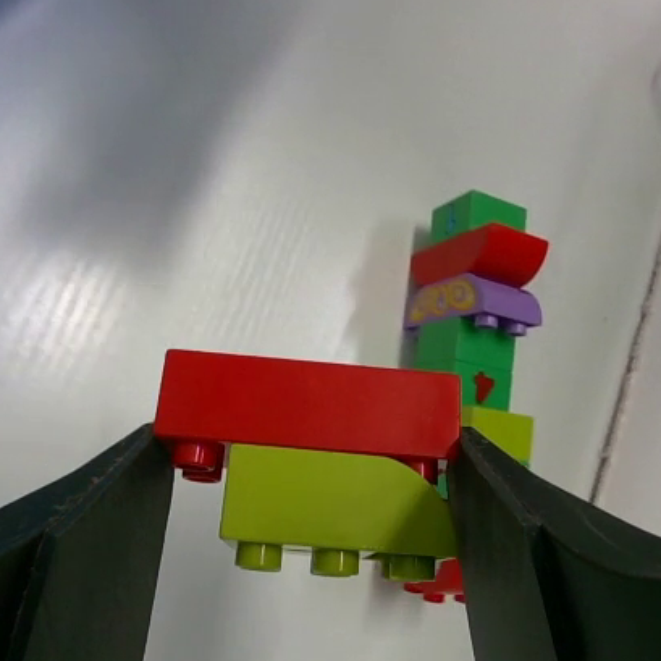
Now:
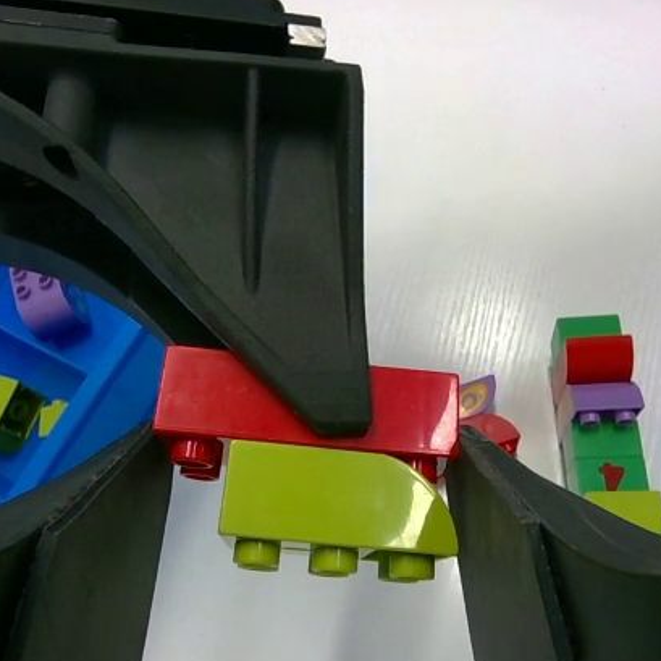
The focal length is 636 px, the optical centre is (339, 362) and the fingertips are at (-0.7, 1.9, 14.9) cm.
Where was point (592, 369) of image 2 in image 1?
[504, 267]
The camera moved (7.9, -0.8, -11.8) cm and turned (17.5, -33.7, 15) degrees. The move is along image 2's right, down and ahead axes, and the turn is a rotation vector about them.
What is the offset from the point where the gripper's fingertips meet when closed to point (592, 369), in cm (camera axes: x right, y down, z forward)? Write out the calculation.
Match in image 1: (504, 267)
Lens distortion: small
With the camera's turn undone = (504, 267) rotated by (-17.5, 33.7, -15) degrees = (1020, 348)
Parallax in x = 1020 - 592 = 428 px
Pixels from centre = 1020 - 339 = 681 px
Depth = (focal length · move right - pixels from centre · move ahead) / parallax = (636 · 7.9 - 681 · (-11.8)) / 428 = (5024.4 - (-8035.8)) / 428 = 13060.2 / 428 = 30.5 cm
Right of the camera = (x - centre x) · depth / focal length = (592 - 339) · 30.5 / 636 = 12.1 cm
Down from the camera = (y - centre y) · depth / focal length = (369 - 362) · 30.5 / 636 = 0.3 cm
From the fingertips = (right, down, depth) - fingertips = (12.1, 0.3, 30.5) - (-0.7, 1.9, 14.9) = (12.8, -1.6, 15.6) cm
If I closed now, would that point be between the fingertips? no
